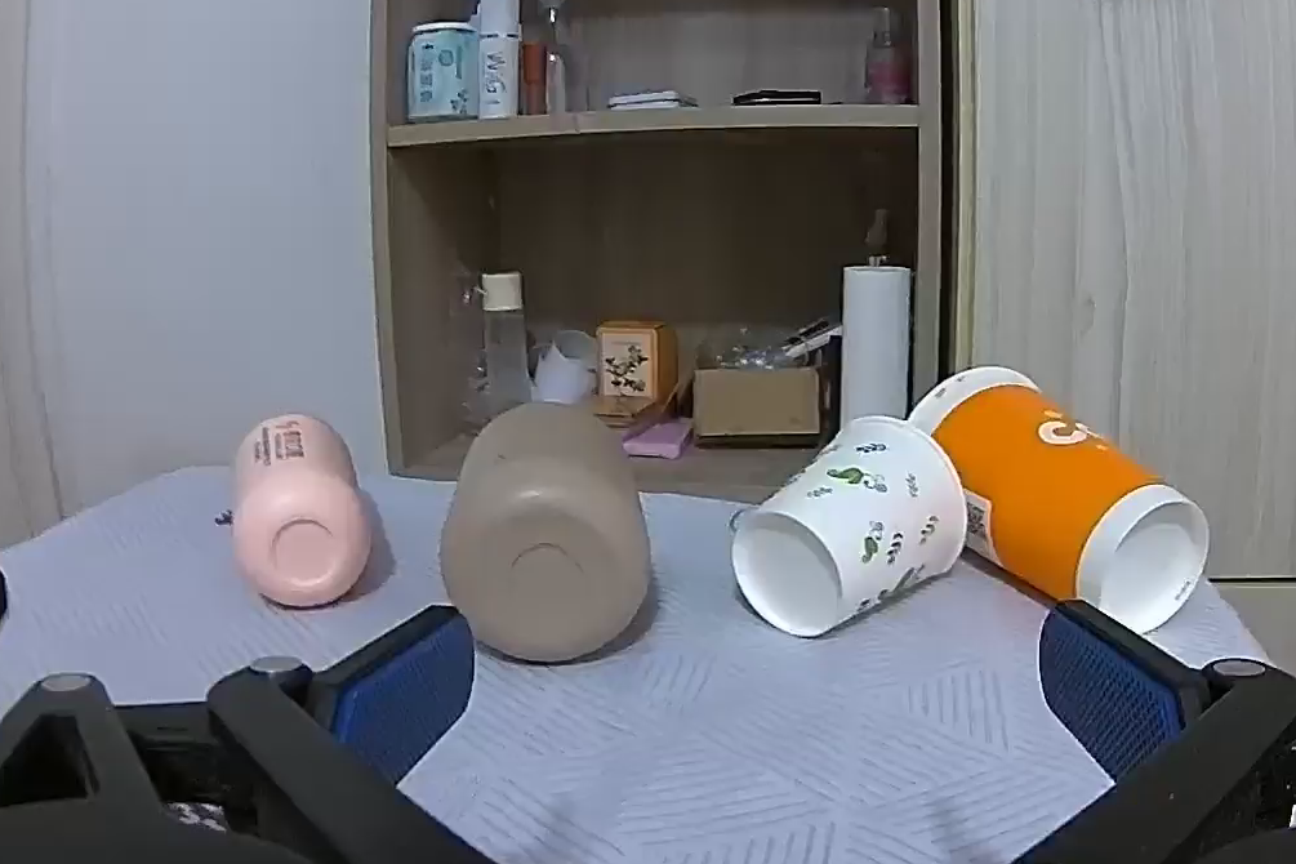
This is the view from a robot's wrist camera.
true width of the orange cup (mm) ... 68
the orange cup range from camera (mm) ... 359
